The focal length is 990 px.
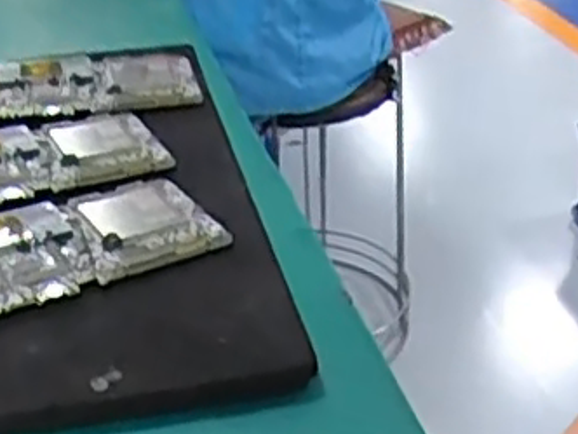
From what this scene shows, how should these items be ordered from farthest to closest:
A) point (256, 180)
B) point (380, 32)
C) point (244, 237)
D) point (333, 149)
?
point (333, 149) → point (380, 32) → point (256, 180) → point (244, 237)

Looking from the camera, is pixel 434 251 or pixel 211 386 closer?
pixel 211 386

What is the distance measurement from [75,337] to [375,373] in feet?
0.39

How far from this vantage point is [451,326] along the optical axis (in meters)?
1.82

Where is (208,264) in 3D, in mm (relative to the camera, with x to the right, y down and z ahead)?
(-35, 20, 432)

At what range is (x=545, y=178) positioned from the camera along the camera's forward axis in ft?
5.39

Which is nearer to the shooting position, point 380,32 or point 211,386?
point 211,386

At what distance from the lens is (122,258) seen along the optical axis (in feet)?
1.41

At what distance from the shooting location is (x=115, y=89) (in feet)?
1.90

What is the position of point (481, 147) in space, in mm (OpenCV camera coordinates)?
(326, -118, 1681)

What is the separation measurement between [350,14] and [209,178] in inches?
27.01

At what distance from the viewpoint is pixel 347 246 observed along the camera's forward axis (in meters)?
1.57

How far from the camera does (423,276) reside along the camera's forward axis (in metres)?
1.77

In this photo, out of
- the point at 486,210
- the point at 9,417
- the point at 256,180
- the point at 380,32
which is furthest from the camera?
the point at 486,210

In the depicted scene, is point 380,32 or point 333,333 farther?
point 380,32

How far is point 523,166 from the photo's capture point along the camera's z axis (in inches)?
64.97

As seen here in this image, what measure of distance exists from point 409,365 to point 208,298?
1.49 m

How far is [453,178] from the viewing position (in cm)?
169.4

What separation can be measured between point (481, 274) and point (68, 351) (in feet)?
4.68

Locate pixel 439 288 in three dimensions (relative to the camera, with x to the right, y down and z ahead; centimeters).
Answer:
(27.0, 12.8, 177.7)

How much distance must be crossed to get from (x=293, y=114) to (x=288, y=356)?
0.79 meters

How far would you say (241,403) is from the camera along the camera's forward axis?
37.4 cm

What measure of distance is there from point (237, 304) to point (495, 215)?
133.2 cm
